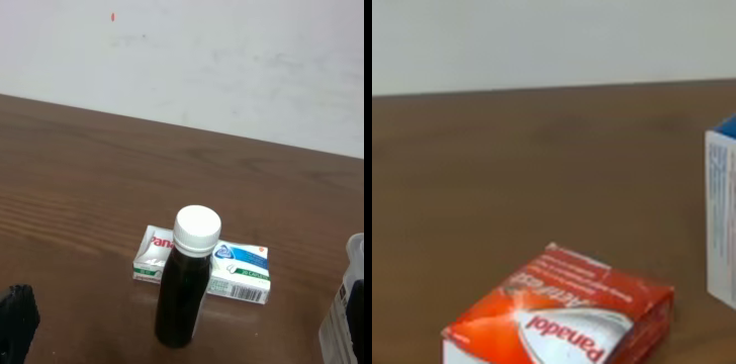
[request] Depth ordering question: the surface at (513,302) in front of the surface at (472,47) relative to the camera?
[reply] Yes.
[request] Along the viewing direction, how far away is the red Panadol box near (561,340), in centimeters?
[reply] 30.0
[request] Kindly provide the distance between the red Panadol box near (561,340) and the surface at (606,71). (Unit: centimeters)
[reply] 35.6
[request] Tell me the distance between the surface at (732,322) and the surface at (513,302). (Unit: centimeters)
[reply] 11.3
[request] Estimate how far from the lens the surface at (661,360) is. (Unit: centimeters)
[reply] 33.5
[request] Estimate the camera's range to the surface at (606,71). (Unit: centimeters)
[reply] 61.6
